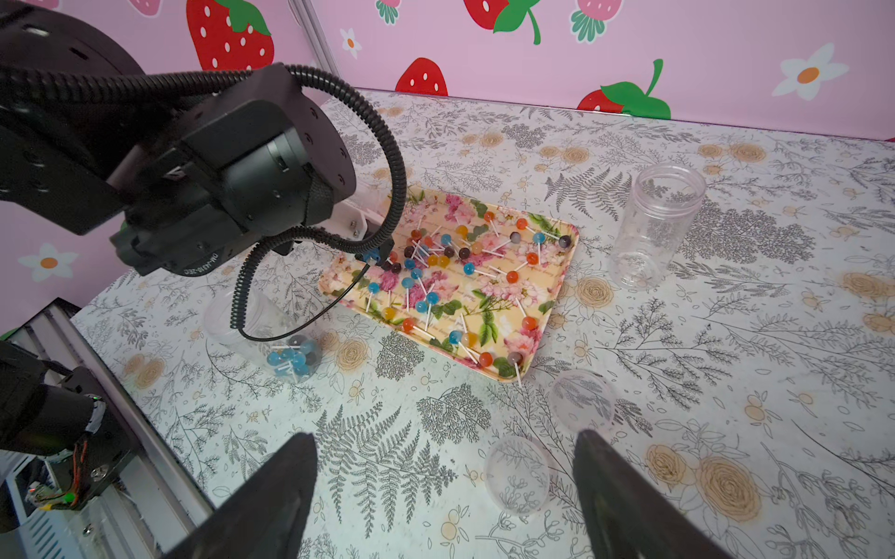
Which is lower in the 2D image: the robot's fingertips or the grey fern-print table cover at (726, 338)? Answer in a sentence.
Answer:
The robot's fingertips are lower in the 2D image.
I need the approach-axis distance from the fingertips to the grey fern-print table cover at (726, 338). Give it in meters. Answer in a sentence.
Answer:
Counting only the direction the gripper points, the grey fern-print table cover at (726, 338) is ahead of the jaw tips by 0.183 m.
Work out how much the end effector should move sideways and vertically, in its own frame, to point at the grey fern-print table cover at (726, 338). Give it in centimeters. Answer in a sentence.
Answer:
To line the gripper up with the grey fern-print table cover at (726, 338) in its own frame, it should move 27.2 cm to the right and 9.9 cm down.
